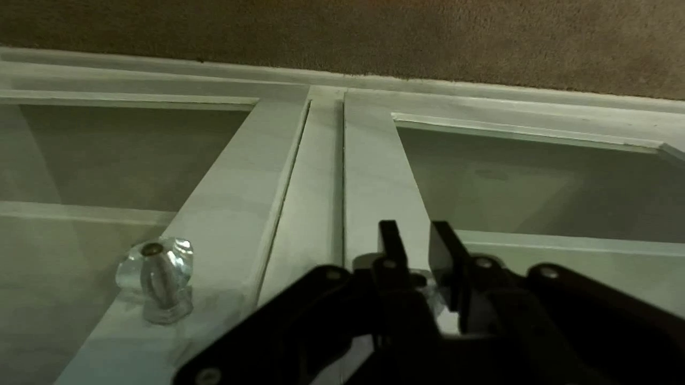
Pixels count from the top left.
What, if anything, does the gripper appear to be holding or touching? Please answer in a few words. Possibly a clear knob; contact is unclear.
Check if point (x=537, y=198) is closer to camera than point (x=273, y=111). no
Is point (x=138, y=270) nearer to the camera than point (x=380, y=101), or the other way round? point (x=138, y=270)
Camera-to-twin door at (x=229, y=213) range? 25.0 centimeters
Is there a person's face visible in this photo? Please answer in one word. No
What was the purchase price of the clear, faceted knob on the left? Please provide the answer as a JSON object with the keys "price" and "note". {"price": null, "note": "The price cannot be determined from the photo."}
